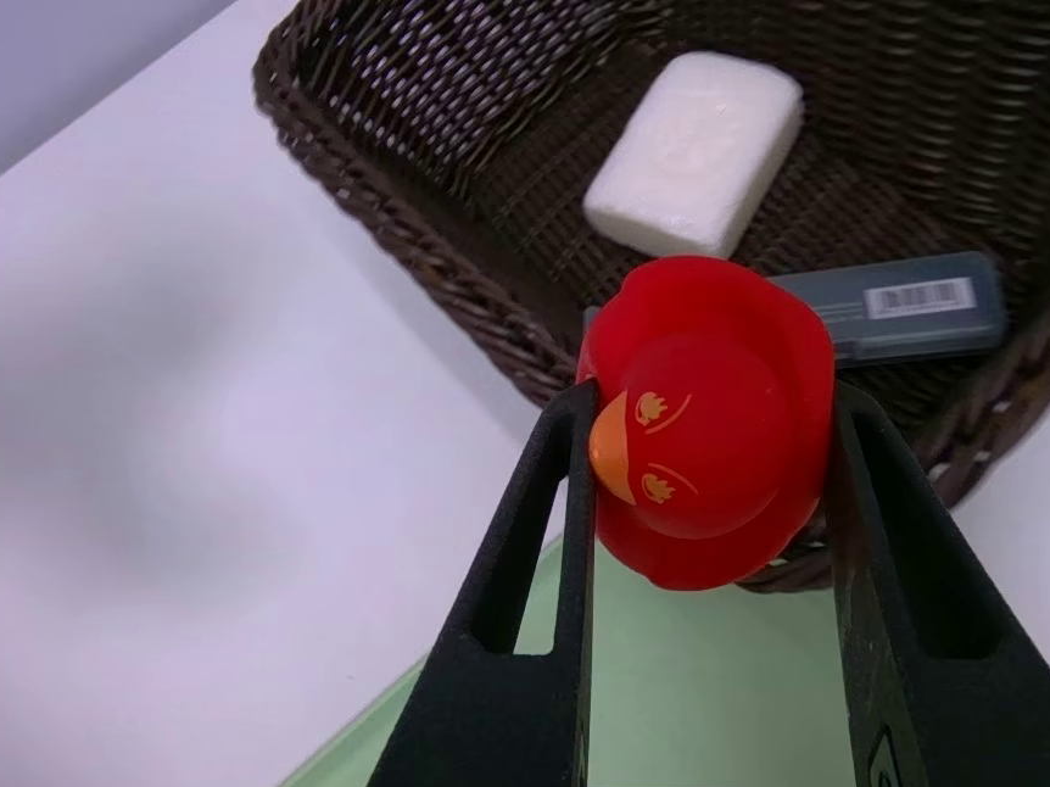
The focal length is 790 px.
To be placed on the green tray @ (718, 659), does the white soap-like block @ (685, 178) have to go down or up in the frame?
A. up
B. down
B

Please say whether the white soap-like block @ (685, 178) is narrow enough for gripper fingers that open to 40 mm.
A. No
B. Yes
A

Must the white soap-like block @ (685, 178) go left or right to be in the horizontal centre of the picture?
A. right
B. left
B

